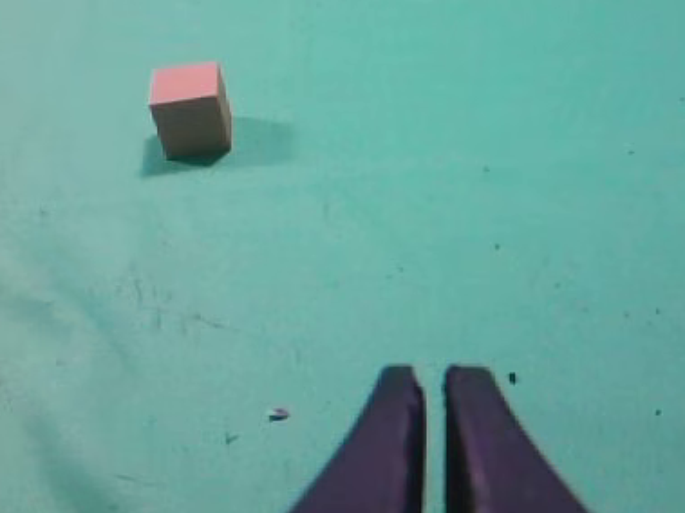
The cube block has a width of 3 cm.
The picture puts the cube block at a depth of 41 cm.
